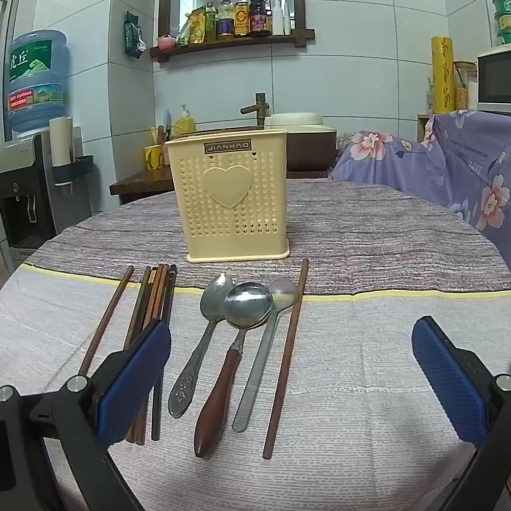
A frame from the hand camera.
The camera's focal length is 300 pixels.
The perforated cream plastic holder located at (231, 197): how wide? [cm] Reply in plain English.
The estimated width of the perforated cream plastic holder located at (231, 197) is 13.2 centimeters.
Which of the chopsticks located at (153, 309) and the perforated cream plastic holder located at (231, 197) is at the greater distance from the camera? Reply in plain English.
Between the chopsticks located at (153, 309) and the perforated cream plastic holder located at (231, 197), the one lying at greater depth is the perforated cream plastic holder.
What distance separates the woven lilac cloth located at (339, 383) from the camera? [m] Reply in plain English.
The range from the camera to the woven lilac cloth located at (339, 383) is 0.189 meters.
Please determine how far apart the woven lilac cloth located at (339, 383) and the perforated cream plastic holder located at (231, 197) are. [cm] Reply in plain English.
The actual distance between the woven lilac cloth located at (339, 383) and the perforated cream plastic holder located at (231, 197) is close to 23.5 centimeters.
